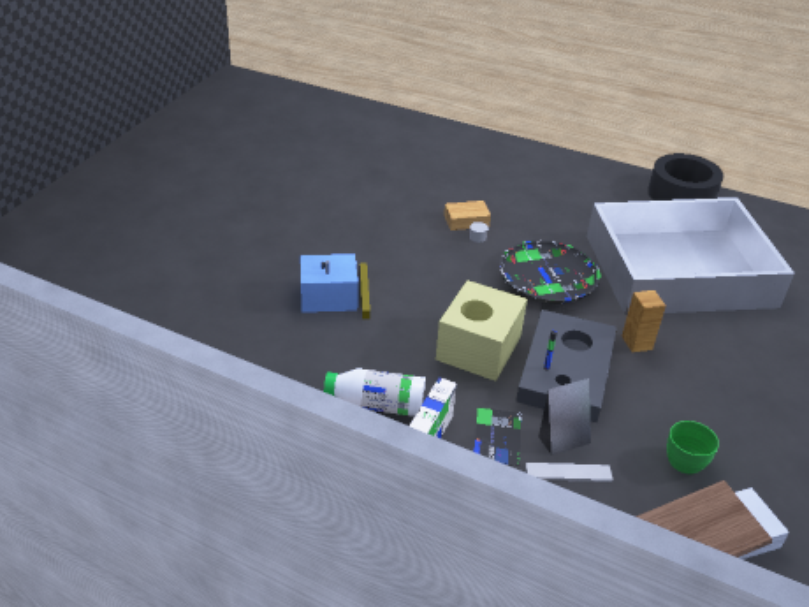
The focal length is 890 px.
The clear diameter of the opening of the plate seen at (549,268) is 5 inches.
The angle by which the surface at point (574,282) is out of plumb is 90 deg.
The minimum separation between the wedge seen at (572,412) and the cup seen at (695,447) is 3 inches.
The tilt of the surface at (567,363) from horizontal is 0 deg.
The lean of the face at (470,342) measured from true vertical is 1 deg.
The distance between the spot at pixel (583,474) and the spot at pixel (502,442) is 4 inches.
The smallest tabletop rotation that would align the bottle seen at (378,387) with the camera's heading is 85 deg.
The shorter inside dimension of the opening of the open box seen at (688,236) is 7 inches.
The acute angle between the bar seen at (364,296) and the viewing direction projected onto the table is 7 deg.
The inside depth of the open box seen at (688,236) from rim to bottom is 2 inches.
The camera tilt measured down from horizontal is 40 deg.
